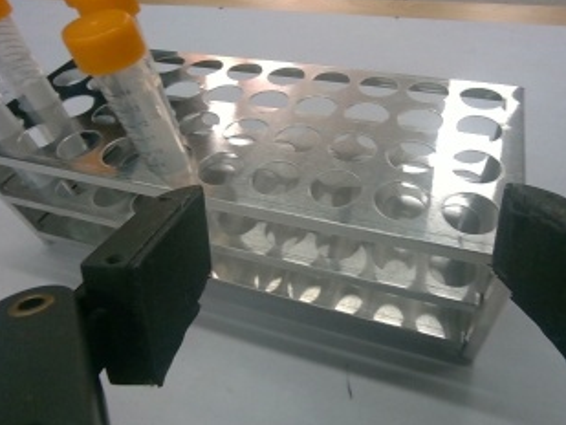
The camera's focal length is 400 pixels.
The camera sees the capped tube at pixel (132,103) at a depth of 13.8 centimetres.
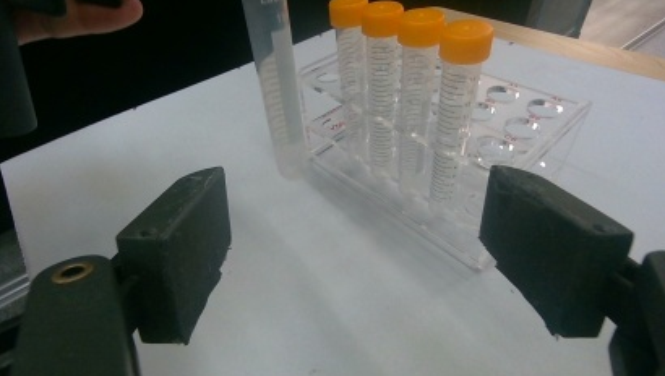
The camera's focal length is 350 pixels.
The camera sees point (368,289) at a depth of 19.9 centimetres.
